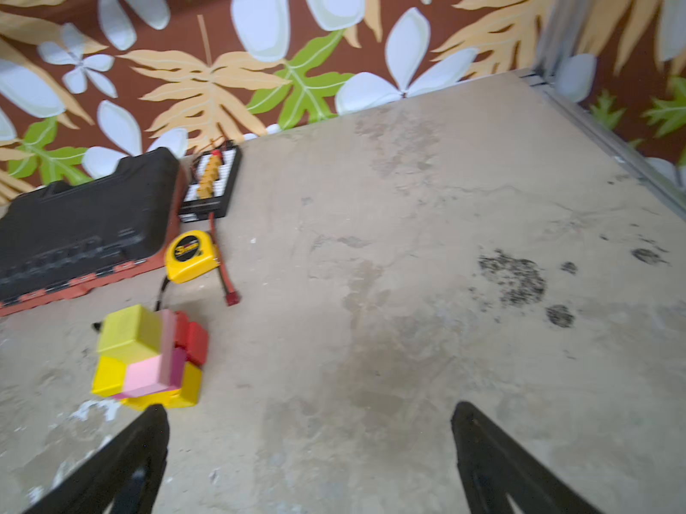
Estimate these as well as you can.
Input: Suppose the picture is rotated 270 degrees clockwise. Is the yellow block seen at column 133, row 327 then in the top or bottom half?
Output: Bottom.
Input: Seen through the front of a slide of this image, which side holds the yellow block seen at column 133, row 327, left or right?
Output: Left.
